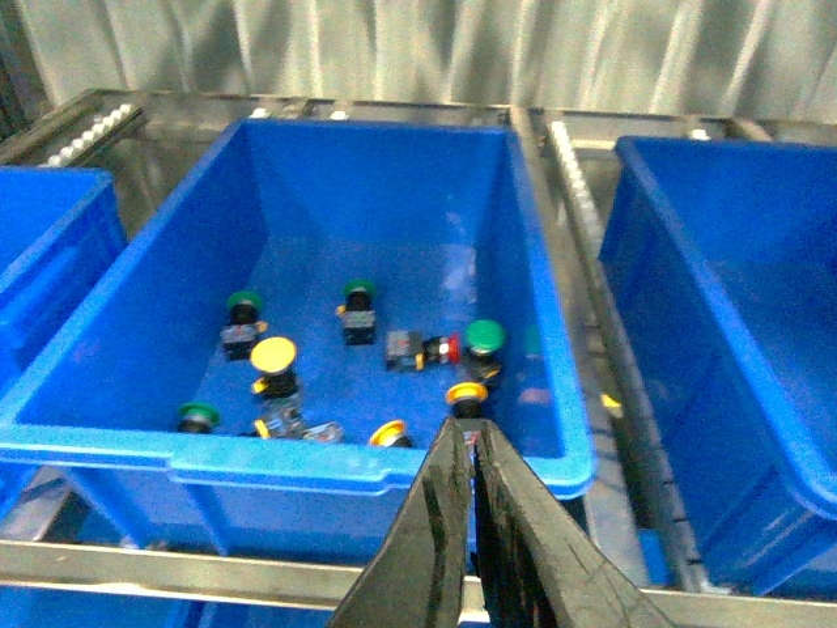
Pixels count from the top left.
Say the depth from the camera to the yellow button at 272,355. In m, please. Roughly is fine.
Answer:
0.52
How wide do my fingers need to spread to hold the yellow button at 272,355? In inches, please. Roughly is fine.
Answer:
2
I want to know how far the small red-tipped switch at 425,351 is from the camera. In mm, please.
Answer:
567
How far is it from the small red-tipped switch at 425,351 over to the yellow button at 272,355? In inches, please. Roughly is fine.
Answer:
6
